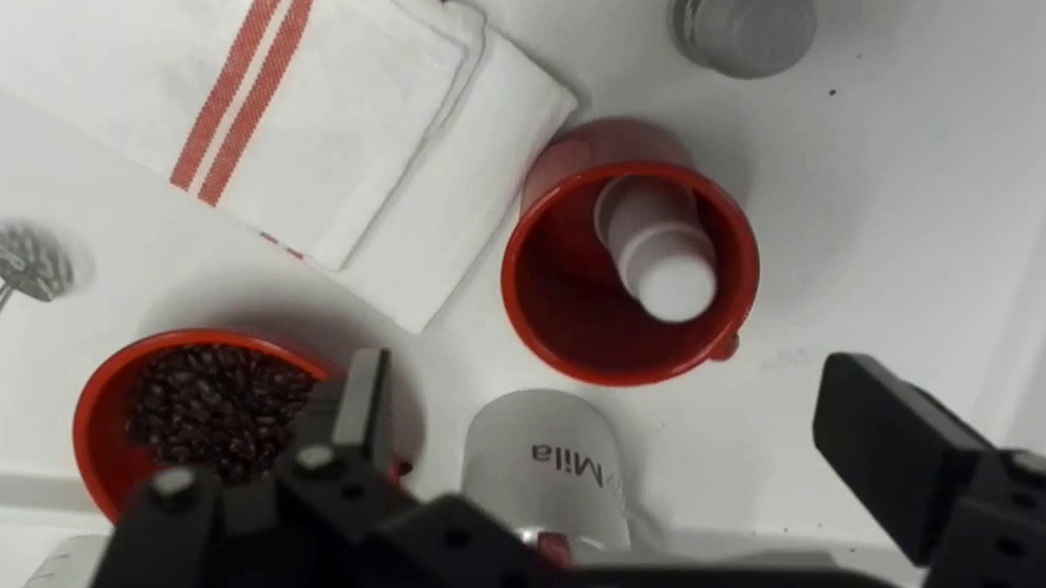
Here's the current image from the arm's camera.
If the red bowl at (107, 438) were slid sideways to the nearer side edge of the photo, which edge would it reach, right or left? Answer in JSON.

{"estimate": "left"}

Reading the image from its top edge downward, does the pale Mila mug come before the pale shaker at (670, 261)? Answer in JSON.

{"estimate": "no"}

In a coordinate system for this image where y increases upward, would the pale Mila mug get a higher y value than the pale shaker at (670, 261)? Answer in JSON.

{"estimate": "no"}

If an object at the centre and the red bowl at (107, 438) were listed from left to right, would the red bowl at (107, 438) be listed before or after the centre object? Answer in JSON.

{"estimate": "before"}

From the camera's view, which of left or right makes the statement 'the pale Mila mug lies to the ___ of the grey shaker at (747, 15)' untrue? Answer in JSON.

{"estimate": "right"}

